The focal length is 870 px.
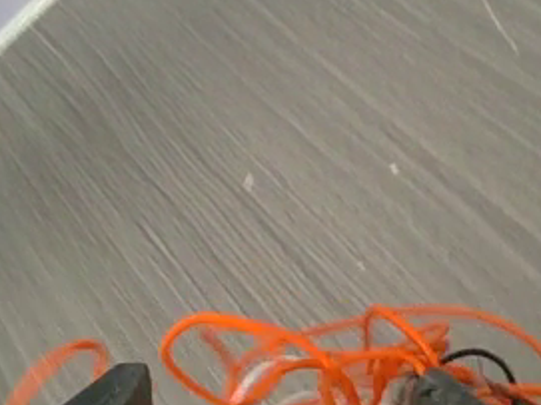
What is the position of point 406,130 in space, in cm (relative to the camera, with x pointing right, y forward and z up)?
(5.8, 37.1, 3.0)

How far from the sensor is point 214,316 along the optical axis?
36.4cm

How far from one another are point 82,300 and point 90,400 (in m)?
0.291

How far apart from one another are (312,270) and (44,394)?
0.138m

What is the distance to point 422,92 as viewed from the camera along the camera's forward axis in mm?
378

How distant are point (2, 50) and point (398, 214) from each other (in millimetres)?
303

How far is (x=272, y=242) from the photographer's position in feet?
1.223

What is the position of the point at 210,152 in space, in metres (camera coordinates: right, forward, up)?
(-0.028, 0.416, 0.023)

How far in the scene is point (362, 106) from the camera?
388 mm

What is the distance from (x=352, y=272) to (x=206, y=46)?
0.167 m

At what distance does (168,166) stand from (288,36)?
0.284 ft

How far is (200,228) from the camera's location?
396mm

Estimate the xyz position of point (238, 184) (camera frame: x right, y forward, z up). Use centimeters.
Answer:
(-1.4, 39.8, 0.7)

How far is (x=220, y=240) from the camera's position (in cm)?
38.7

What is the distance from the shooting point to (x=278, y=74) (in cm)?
42.3

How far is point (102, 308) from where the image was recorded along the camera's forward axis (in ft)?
1.307

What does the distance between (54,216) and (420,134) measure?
0.634 feet

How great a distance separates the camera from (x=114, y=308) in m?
0.395
